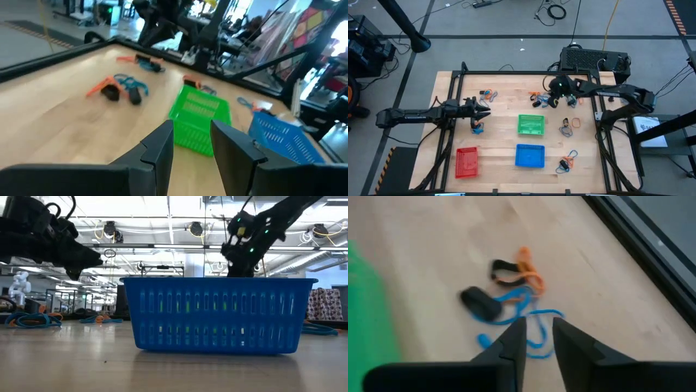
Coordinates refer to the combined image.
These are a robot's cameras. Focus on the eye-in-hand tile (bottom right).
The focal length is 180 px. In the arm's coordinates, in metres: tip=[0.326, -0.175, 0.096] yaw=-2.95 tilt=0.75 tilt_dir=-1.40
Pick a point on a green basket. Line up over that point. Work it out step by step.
Green basket: pixel (364, 299)
Going straight down, the gripper lands at: (530, 343)
Error right in the picture ≈ -0.161 m
Error up in the picture ≈ 0.033 m
Picture right, in the arm's axes = (cos(yaw), sin(yaw)) = (cos(-2.95), sin(-2.95)) = (-0.982, -0.190)
Picture up, in the arm's axes = (-sin(yaw), cos(yaw)) = (0.190, -0.982)
Move = error right × picture right + error up × picture up = -0.161 × (-0.982, -0.190) + 0.033 × (0.190, -0.982) = (0.164, -0.002) m
Target = tip + move = (0.326, -0.175) + (0.164, -0.002) = (0.490, -0.177) m
Length of the move = √(0.164² + (-0.002)²) = 0.164 m
Lined up before the move (within 0.02 m)? 0.164 ≥ 0.02, so no
